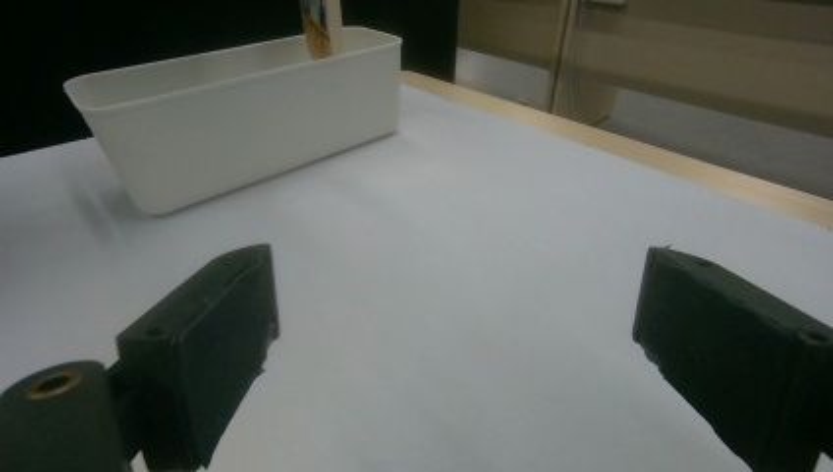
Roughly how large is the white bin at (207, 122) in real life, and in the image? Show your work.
True span ≈ 25.4 cm
Opposite edges: (103, 147), (397, 94)
Apparent span = sqrt((397 - 103)^2 + (147 - 94)^2) = 299 px
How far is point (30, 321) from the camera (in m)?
0.260
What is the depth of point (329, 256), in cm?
30.5
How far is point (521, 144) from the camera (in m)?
0.441
